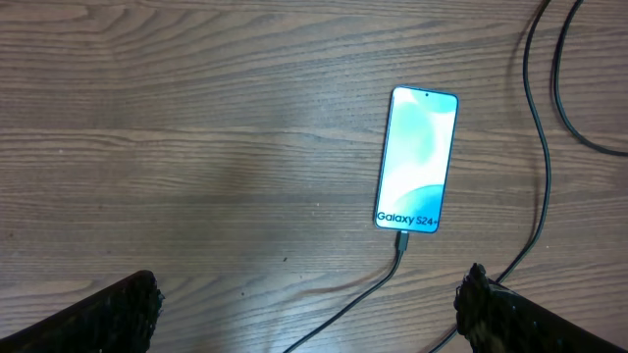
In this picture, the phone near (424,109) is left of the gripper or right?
right

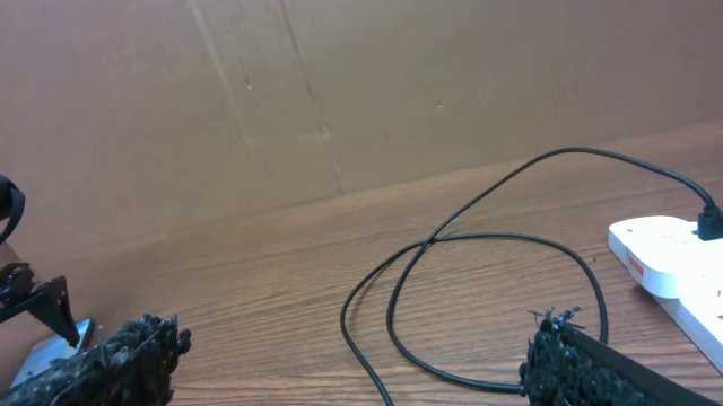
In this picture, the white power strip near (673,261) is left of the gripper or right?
right

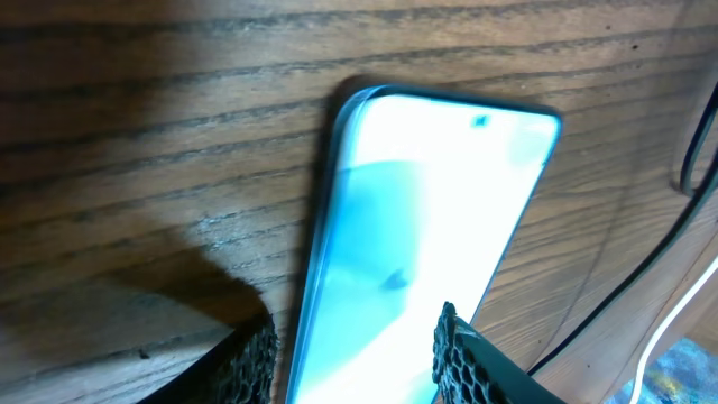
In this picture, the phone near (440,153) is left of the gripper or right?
right

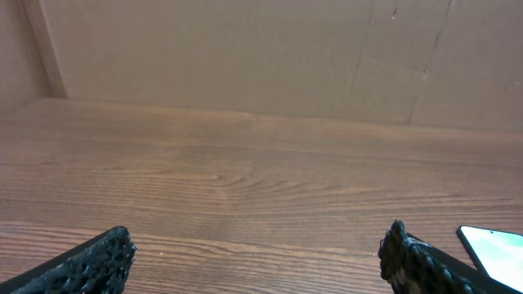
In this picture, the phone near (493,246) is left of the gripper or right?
right

